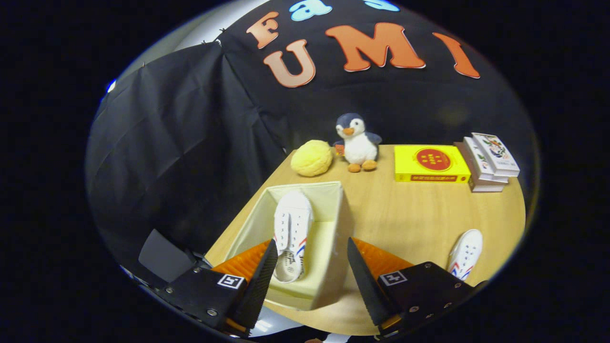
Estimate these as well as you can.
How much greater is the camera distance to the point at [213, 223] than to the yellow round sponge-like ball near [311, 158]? Around 378 millimetres.
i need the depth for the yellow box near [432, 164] Around 392 millimetres.
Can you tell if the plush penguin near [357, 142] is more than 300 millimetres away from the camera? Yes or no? Yes.
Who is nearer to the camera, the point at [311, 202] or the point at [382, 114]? The point at [311, 202].
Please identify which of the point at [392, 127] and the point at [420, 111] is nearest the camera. The point at [420, 111].
